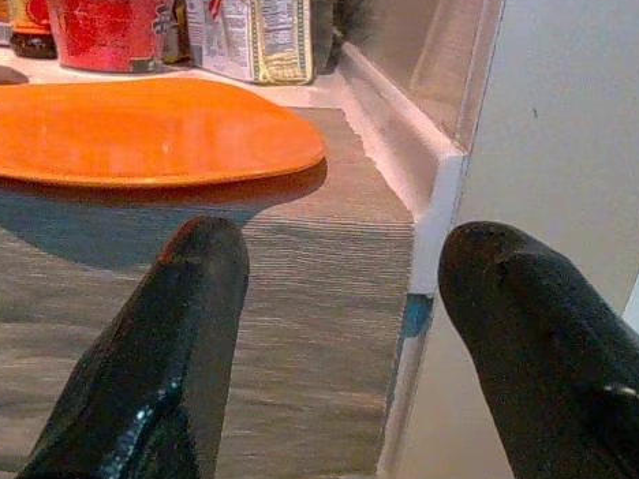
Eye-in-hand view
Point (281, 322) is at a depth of 26.9cm.
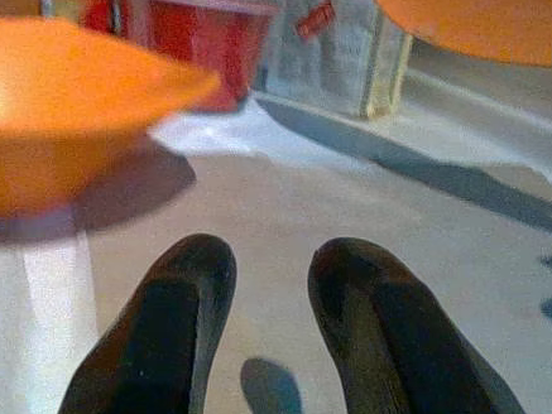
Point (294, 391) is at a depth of 14.4cm.
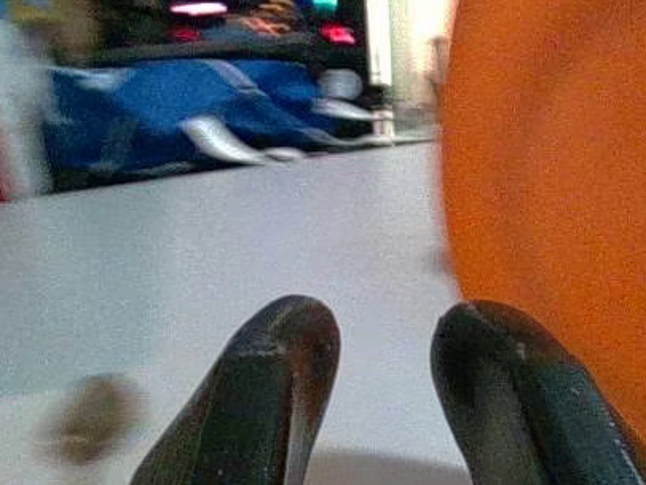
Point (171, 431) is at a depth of 7.2cm.
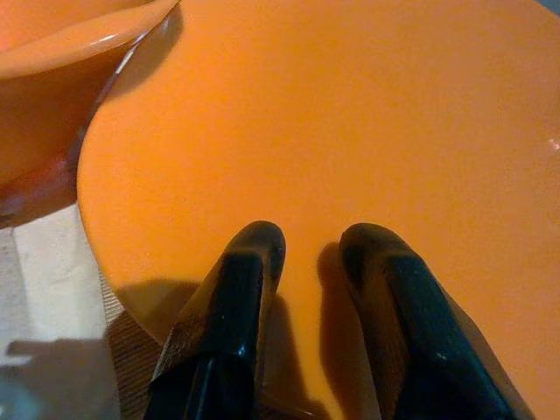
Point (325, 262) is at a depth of 11.3cm.
